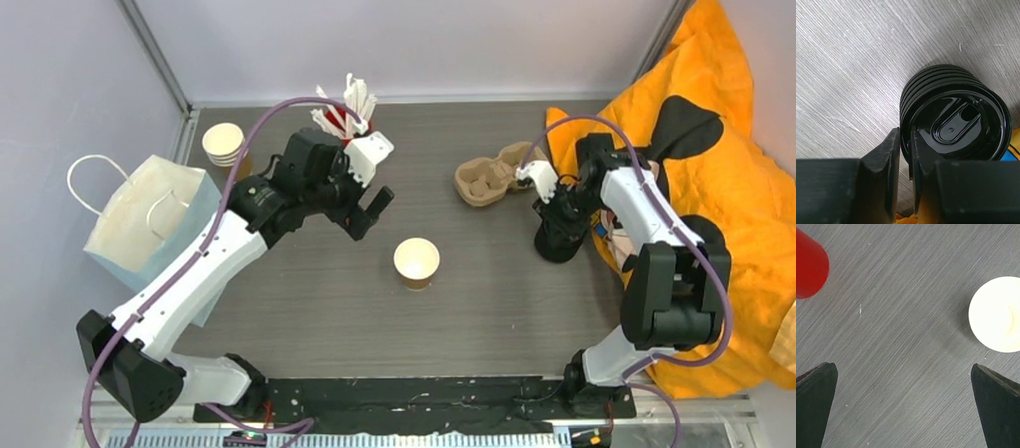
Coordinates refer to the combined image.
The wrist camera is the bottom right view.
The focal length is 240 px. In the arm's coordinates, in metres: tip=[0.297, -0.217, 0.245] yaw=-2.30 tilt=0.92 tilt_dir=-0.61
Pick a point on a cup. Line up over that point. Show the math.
Cup: at (1008, 314)
Where the gripper would land: (927, 355)
Offset right in the picture ~ 0.122 m
Offset up in the picture ~ 0.063 m
Picture right, in the arm's axes = (cos(yaw), sin(yaw)) = (cos(-2.30), sin(-2.30)) = (-0.666, -0.746)
Picture up, in the arm's axes = (-sin(yaw), cos(yaw)) = (0.746, -0.666)
Move = offset right * picture right + offset up * picture up = 0.122 * (-0.666, -0.746) + 0.063 * (0.746, -0.666) = (-0.034, -0.133) m
New position = tip + move = (0.297, -0.217) + (-0.034, -0.133) = (0.263, -0.350) m
Length of the move = sqrt((-0.034)**2 + (-0.133)**2) = 0.137 m
Lined up before moving (within 0.02 m)? 0.137 >= 0.02, so no
